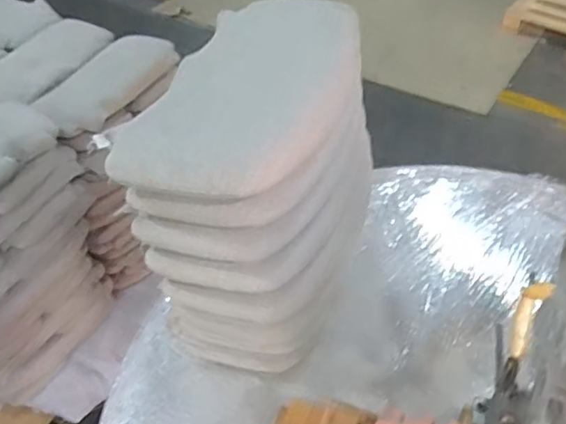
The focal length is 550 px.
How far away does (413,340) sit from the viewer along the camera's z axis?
0.897 m

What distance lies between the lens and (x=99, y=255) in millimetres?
1634

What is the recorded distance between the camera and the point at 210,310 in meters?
0.731

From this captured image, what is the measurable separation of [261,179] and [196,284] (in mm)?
193

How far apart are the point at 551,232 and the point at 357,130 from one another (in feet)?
1.676

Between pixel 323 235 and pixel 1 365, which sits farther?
pixel 1 365

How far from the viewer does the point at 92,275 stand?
163.6 cm

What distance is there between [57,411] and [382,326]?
1.149 metres

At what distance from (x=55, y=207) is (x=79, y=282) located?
314 millimetres

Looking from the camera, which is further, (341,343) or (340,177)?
(341,343)

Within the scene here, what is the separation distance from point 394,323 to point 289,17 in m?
0.515

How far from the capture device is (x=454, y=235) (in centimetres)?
107.0

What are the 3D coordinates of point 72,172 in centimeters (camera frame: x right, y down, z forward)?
(-49.5, -9.3, 132.8)

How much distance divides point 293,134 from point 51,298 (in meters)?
1.157

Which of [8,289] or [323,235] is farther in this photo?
[8,289]

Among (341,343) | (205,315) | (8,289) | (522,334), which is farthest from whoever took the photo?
(8,289)

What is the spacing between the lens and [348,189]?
2.588 feet

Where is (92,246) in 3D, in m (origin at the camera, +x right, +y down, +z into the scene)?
(-0.538, 0.097, 1.588)

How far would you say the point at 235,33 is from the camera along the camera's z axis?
2.532 ft

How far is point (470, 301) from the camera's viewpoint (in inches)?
37.22

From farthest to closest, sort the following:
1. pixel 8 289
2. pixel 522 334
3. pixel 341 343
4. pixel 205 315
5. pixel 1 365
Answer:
pixel 1 365 > pixel 8 289 > pixel 341 343 > pixel 205 315 > pixel 522 334

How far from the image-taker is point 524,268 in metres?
0.995
